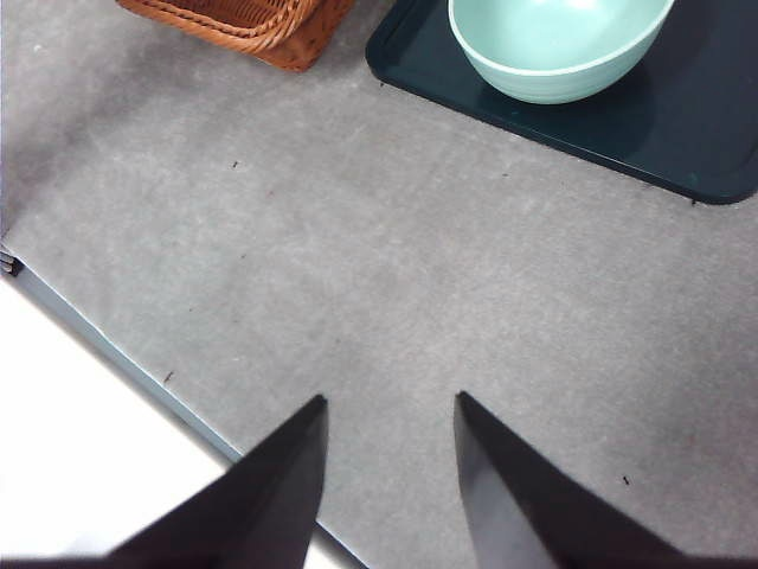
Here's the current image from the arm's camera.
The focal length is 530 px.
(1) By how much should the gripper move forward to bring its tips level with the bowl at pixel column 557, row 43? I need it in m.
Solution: The bowl at pixel column 557, row 43 is 0.271 metres ahead.
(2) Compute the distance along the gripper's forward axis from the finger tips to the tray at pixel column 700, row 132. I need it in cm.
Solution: Looks like 20.2 centimetres.
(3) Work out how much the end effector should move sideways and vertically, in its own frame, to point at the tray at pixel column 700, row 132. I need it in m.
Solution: It's 0.172 metres right and 0.043 metres up.
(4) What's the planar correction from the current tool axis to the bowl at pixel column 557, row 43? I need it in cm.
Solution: You'd move 10.7 centimetres right and 9.1 centimetres up.
